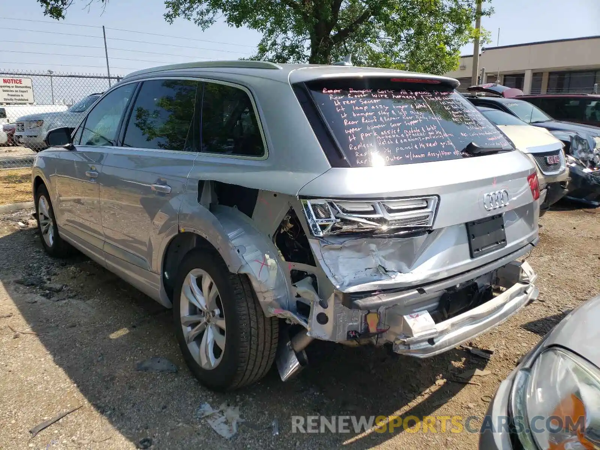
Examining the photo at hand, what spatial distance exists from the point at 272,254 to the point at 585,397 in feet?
4.57

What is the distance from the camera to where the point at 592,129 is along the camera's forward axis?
8.46 metres

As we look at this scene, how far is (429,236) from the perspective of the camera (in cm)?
222

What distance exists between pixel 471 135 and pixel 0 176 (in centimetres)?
1019

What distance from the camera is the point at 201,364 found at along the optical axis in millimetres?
2809

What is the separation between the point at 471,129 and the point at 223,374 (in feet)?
6.65

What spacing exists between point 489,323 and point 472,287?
0.21 metres

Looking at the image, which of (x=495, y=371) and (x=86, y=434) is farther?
(x=495, y=371)

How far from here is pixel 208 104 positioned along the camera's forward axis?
9.68 feet

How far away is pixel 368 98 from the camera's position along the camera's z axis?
2.54 m

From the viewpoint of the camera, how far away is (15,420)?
2.57 m

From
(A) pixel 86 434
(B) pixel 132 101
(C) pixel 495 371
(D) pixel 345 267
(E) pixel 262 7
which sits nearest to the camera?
(D) pixel 345 267

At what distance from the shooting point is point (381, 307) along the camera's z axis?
209 cm

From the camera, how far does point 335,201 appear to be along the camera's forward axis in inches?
82.0

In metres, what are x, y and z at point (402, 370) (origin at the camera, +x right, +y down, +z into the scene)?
(0.66, 0.94, 3.07)

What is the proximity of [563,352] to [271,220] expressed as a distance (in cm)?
134

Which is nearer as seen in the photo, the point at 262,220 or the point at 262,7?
the point at 262,220

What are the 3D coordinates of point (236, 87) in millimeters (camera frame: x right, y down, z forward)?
(-365, -793, 2762)

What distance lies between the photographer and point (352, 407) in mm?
2701

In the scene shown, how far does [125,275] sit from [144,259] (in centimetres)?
42

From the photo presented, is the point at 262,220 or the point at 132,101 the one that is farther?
the point at 132,101

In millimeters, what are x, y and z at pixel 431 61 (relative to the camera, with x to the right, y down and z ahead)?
(2793, -3471, 10148)

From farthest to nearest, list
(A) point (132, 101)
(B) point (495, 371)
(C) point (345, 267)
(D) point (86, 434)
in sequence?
(A) point (132, 101) → (B) point (495, 371) → (D) point (86, 434) → (C) point (345, 267)
